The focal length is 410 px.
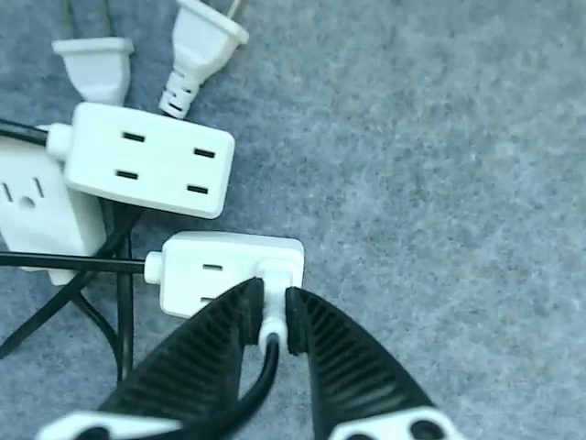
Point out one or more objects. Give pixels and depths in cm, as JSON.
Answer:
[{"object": "white two-prong plug", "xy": [272, 276], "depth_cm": 13.6}, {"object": "small white outlet block", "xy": [206, 276], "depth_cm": 14.2}, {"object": "wider white outlet block", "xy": [147, 160], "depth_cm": 13.1}]

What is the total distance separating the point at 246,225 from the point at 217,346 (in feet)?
0.21

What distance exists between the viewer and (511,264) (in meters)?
0.15

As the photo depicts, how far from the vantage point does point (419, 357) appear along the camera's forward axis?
0.16m

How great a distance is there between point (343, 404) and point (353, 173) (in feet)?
0.28

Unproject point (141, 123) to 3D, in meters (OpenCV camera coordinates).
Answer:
(-0.051, -0.030, 0.130)

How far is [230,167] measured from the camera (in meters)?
0.14

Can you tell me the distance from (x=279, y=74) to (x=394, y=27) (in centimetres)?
4.2

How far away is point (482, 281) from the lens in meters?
0.15

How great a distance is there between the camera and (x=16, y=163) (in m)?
0.14

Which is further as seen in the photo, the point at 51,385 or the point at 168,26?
the point at 51,385

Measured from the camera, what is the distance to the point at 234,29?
0.437ft

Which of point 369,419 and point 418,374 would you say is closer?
point 369,419

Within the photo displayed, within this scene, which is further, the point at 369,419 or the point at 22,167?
the point at 22,167

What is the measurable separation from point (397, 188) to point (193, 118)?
78 mm

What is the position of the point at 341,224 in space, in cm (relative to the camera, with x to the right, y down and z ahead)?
(1.4, 0.1, 15.4)

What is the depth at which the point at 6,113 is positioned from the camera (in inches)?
6.07

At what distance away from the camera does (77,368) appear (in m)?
0.17
